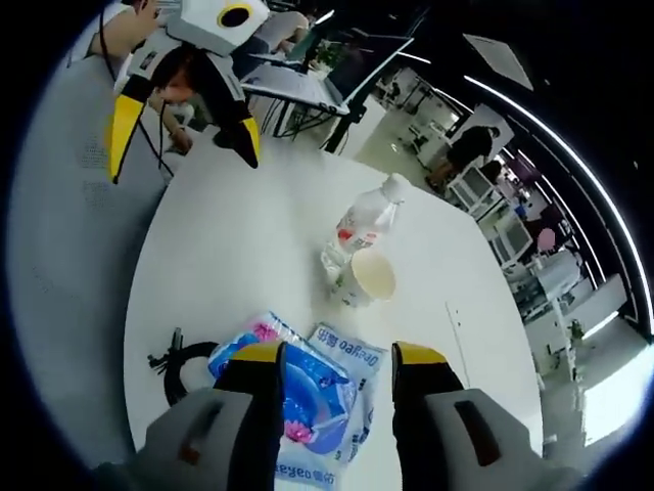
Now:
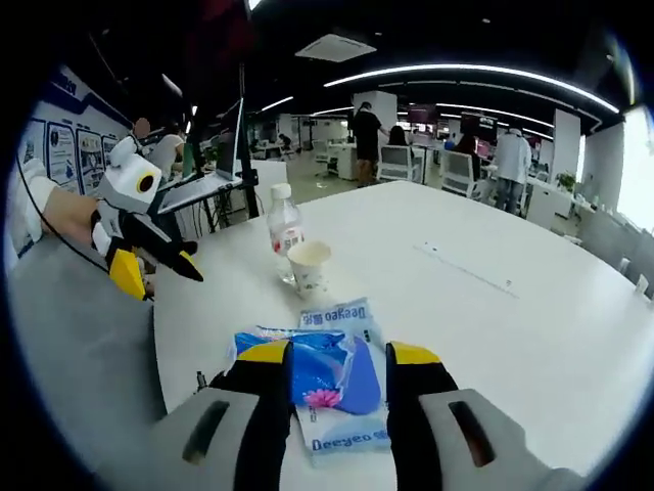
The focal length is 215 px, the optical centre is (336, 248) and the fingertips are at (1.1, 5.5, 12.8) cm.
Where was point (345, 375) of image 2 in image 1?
[327, 425]
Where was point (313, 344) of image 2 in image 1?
[315, 372]
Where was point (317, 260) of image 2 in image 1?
[376, 293]
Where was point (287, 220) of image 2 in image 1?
[378, 221]
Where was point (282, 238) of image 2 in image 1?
[358, 234]
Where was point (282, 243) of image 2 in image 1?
[353, 238]
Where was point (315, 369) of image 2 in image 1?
[302, 399]
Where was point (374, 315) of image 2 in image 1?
[380, 369]
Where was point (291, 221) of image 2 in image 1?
[380, 224]
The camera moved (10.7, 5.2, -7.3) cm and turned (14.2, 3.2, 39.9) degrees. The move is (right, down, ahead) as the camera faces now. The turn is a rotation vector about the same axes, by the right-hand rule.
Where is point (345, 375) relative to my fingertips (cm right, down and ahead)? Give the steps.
Match in image 1: (327, 425)
Lens distortion: too large to triangulate
Depth by eye ~ 19.6 cm
Right of the camera ~ 0.9 cm
Down from the camera ~ 13.2 cm
Offset = (right, down, depth) - fingertips = (0.9, 13.2, 19.6) - (1.1, 5.5, 12.8) = (-0.2, 7.7, 6.8) cm
Between the fingers? no
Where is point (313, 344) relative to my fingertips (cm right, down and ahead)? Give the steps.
Match in image 1: (315, 372)
Lens distortion: too large to triangulate
Depth by eye ~ 25.0 cm
Right of the camera ~ -3.0 cm
Down from the camera ~ 12.0 cm
Offset = (right, down, depth) - fingertips = (-3.0, 12.0, 25.0) - (1.1, 5.5, 12.8) = (-4.1, 6.5, 12.2) cm
Between the fingers? no
